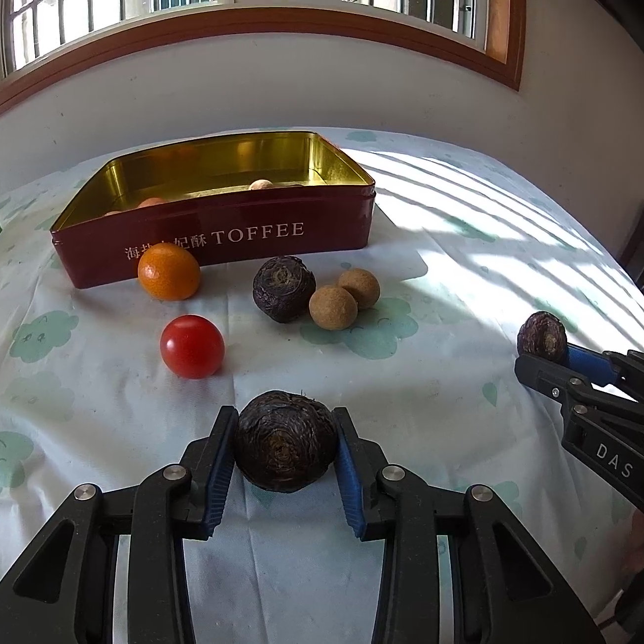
> In the picture, would the orange at column 169, row 273 be moved right or left to get to the dark wrinkled fruit at column 285, row 441?
right
> Is the red tomato at column 191, row 343 too wide to fit in the gripper, which opens to 1.8 centimeters? Write 1 for yes and 0 for no.
1
> With respect to the dark wrinkled fruit at column 285, row 441, where is the orange at column 169, row 273 in depth from the camera: farther or closer?
farther
